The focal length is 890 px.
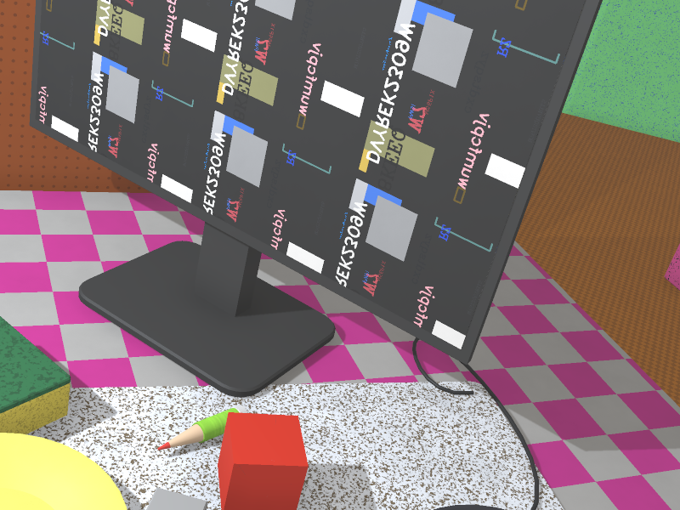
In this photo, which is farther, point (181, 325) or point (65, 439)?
point (181, 325)

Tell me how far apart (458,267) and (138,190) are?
0.51m

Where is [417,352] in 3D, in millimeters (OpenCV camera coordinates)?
(81, 101, 922)

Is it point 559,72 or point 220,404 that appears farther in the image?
point 220,404

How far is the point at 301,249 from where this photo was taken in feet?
2.61

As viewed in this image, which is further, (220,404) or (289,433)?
(220,404)

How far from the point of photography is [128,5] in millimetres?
814

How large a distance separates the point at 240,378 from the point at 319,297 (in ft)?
0.64

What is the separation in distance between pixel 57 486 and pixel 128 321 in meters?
0.22

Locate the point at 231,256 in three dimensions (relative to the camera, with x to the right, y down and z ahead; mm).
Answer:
(-105, 1, 858)

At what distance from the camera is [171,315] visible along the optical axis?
0.86 metres

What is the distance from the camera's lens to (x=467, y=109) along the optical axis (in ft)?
2.18

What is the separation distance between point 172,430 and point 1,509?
0.15 meters

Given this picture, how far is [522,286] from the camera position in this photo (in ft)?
3.59

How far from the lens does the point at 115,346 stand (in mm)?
822

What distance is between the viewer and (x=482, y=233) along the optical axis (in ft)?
2.27

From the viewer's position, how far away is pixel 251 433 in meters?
0.68

